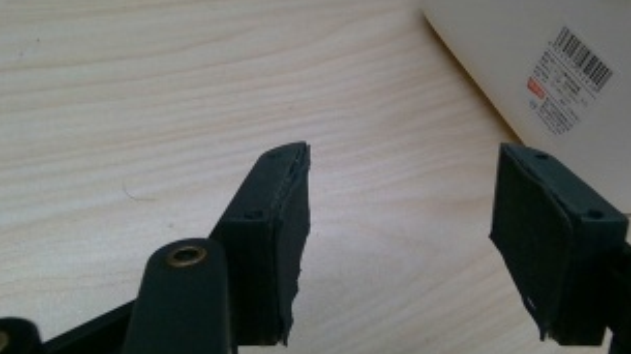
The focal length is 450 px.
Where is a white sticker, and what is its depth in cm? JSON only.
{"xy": [572, 75], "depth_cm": 15.4}
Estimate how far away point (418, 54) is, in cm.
23.3
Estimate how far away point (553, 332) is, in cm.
7.8
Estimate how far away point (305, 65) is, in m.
0.216
